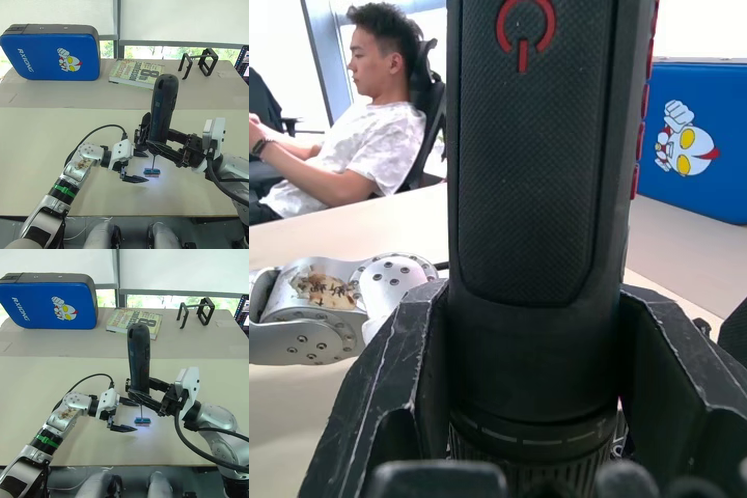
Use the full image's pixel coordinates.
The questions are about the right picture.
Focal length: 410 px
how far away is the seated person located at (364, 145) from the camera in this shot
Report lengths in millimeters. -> I'd say 1220 millimeters.
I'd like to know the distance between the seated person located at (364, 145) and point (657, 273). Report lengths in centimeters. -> Roughly 103.0 centimeters.
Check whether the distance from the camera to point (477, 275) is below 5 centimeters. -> No.
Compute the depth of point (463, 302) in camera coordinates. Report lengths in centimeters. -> Maybe 7.3 centimeters.
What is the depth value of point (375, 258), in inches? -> Roughly 10.5 inches from the viewpoint.
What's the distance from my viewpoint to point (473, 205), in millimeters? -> I'd say 66 millimeters.
